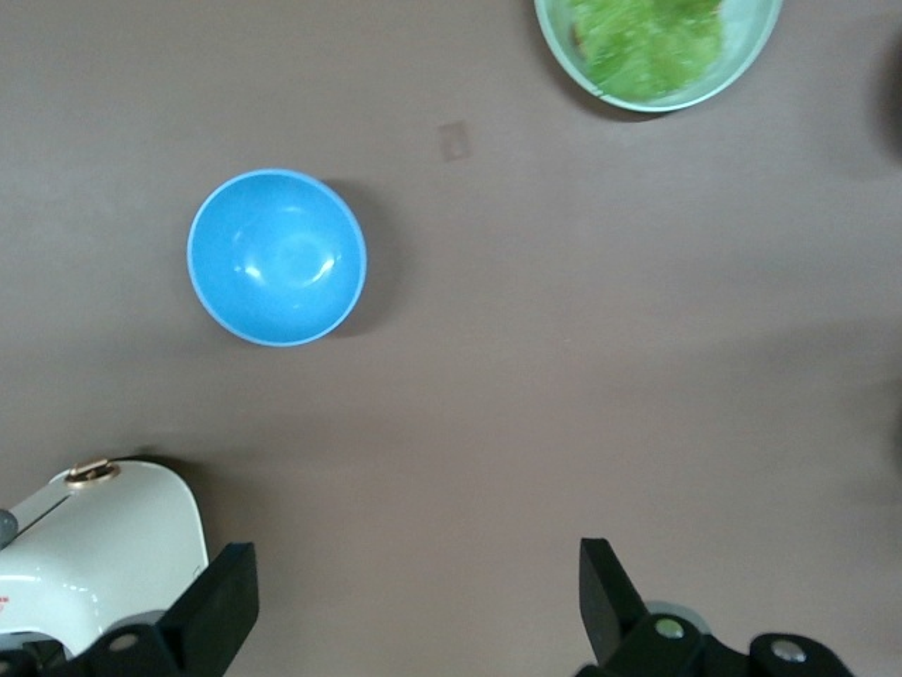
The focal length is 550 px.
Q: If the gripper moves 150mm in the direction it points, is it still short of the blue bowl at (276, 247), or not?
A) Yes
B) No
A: A
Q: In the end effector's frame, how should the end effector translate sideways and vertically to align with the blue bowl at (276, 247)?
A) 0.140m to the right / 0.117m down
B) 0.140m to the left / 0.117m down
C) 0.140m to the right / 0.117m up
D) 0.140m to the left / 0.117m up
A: D
